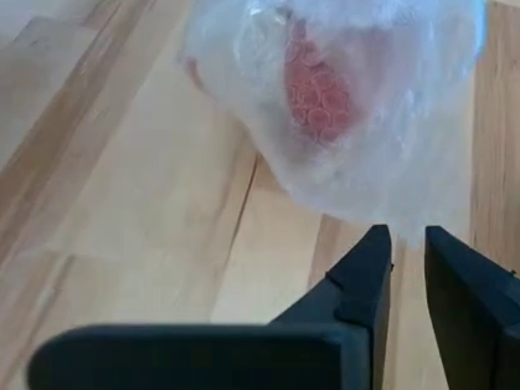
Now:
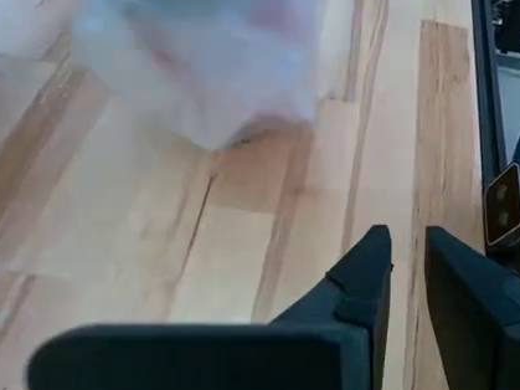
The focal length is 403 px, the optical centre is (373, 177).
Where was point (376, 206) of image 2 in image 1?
[433, 200]
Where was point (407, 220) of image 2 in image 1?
[466, 216]
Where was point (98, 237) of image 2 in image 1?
[141, 219]
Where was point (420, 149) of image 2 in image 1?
[478, 139]
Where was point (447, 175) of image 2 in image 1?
[507, 169]
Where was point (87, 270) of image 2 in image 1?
[129, 253]
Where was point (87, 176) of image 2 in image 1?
[128, 153]
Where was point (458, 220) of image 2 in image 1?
[519, 219]
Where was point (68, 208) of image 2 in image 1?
[110, 185]
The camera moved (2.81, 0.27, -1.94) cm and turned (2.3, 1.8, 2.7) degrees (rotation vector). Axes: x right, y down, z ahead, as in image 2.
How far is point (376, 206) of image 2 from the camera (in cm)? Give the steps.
In image 1: (433, 200)
Lens distortion: small
With the camera's turn undone = (433, 200) rotated by (-2.3, -1.8, -2.7) degrees = (422, 214)
Disparity in x = 422 - 376 = 46 px
Pixels from centre = 422 - 373 = 49 px
Depth = (focal length * move right - pixels from centre * move ahead) / disparity = (403 * 2.81 - 49 * (-1.94)) / 46 = (1132.43 - (-95.06)) / 46 = 1227.49 / 46 = 26.7 cm
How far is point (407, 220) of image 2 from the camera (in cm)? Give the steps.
In image 1: (466, 216)
Lens distortion: small
With the camera's turn undone = (466, 216) rotated by (-2.3, -1.8, -2.7) degrees = (455, 228)
Disparity in x = 455 - 407 = 48 px
Pixels from centre = 455 - 373 = 82 px
Depth = (focal length * move right - pixels from centre * move ahead) / disparity = (403 * 2.81 - 82 * (-1.94)) / 48 = (1132.43 - (-159.08)) / 48 = 1291.51 / 48 = 26.9 cm
